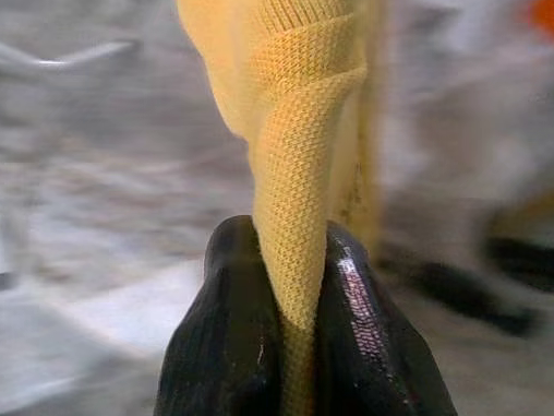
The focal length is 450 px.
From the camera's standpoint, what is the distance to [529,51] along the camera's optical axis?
0.956 meters

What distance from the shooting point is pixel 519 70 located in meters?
0.939

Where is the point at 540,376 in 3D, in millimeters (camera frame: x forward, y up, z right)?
(846, -314, 490)

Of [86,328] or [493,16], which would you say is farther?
[493,16]

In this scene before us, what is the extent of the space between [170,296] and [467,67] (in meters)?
0.752

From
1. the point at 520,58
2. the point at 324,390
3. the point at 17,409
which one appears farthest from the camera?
the point at 520,58

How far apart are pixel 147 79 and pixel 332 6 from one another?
914 mm

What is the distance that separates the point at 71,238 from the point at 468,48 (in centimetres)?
89.2

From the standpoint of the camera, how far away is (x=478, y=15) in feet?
3.289

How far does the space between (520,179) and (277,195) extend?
0.914 m

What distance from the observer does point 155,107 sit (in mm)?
890

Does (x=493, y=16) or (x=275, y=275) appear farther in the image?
(x=493, y=16)

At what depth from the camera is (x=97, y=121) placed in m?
0.876

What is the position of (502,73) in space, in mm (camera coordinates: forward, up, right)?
(934, 274, 460)

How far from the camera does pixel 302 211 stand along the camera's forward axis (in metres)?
0.067

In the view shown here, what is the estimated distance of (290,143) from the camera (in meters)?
0.068

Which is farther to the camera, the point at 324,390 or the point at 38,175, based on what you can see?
the point at 38,175

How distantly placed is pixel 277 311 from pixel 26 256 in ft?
2.818

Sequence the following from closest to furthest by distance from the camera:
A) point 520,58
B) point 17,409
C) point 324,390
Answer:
1. point 324,390
2. point 17,409
3. point 520,58

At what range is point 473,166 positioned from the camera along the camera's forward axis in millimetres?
863

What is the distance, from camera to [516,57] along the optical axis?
3.122ft

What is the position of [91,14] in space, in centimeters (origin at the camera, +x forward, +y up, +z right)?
(98.5, 43.7, -42.1)

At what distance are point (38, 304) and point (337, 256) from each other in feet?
2.750
